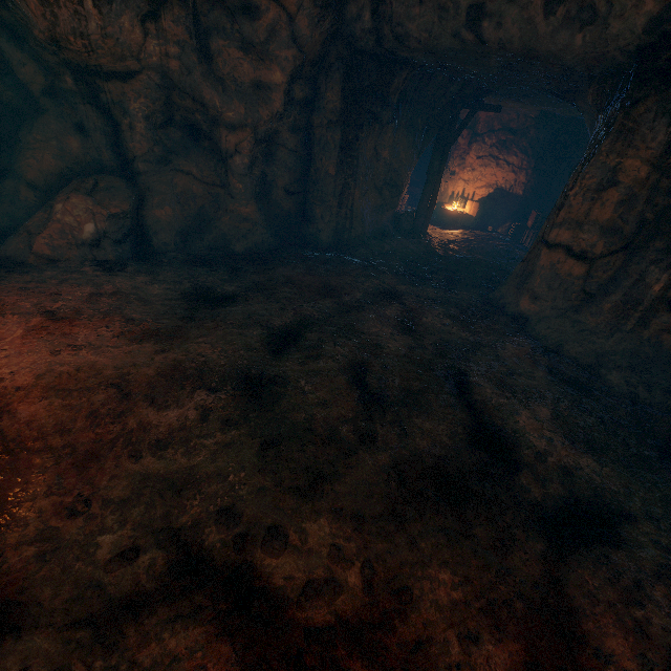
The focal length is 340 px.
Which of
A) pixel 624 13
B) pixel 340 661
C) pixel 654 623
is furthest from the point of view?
pixel 624 13

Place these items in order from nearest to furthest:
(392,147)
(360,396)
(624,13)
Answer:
(360,396) → (624,13) → (392,147)

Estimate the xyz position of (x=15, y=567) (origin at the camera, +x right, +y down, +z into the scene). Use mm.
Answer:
(-2198, 1594, 2303)

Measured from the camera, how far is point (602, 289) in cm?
596

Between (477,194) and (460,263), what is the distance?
25.4ft

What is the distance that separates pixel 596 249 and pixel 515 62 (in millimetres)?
4254

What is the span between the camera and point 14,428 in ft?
10.5

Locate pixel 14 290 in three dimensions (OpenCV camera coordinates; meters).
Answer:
(-5.04, -0.70, 5.26)

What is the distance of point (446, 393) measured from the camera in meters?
4.63

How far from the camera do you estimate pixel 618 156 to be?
522cm

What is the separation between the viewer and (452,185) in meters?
16.1

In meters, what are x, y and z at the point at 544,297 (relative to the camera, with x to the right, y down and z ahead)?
(4.02, -0.73, 6.44)

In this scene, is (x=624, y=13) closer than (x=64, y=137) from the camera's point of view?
Yes

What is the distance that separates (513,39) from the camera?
571cm

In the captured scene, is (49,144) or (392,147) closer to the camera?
(49,144)

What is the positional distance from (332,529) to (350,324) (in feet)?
11.9

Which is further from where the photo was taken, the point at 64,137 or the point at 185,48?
the point at 64,137

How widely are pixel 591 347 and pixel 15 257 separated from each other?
34.4 feet

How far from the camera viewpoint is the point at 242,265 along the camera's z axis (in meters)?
7.57

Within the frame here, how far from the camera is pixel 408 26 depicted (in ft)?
21.2

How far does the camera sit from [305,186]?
9680 mm

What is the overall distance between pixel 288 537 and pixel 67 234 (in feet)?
22.3

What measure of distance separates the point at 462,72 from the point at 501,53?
89.0 inches
